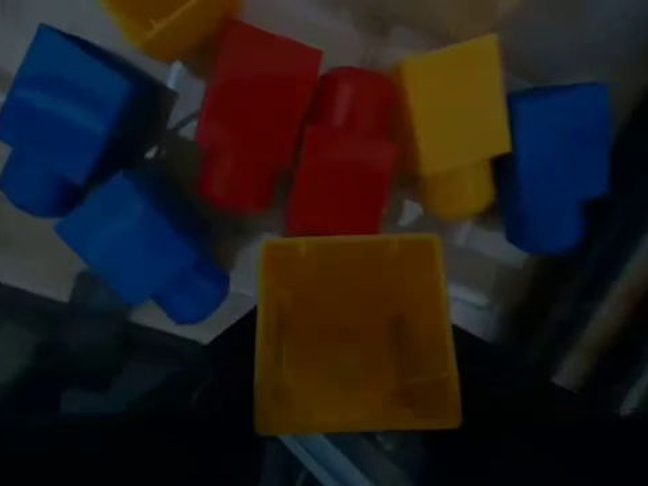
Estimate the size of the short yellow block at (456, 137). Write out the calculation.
Physical size ≈ 5.7 cm
Edge pixels: (446, 48), (465, 217)
Size in pixels = sqrt((465 - 446)^2 + (217 - 48)^2) = 170 px
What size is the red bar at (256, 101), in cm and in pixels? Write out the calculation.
Physical size ≈ 5.6 cm
Edge pixels: (225, 208), (276, 36)
Size in pixels = sqrt((276 - 225)^2 + (208 - 36)^2) = 179 px
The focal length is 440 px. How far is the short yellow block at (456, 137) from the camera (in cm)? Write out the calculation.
Depth = focal length * physical size / size in pixels = 440 * 5.7 / 170 = 14.8 cm
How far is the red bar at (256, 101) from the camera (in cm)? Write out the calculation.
Depth = focal length * physical size / size in pixels = 440 * 5.6 / 179 = 13.8 cm
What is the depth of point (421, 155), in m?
0.145
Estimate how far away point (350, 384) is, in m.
0.068
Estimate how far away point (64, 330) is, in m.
0.201
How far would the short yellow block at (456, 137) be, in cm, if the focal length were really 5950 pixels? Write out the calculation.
Depth = focal length * physical size / size in pixels = 5950 * 5.7 / 170 = 199.5 cm
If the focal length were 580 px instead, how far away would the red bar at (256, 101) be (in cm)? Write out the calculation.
Depth = focal length * physical size / size in pixels = 580 * 5.6 / 179 = 18.1 cm
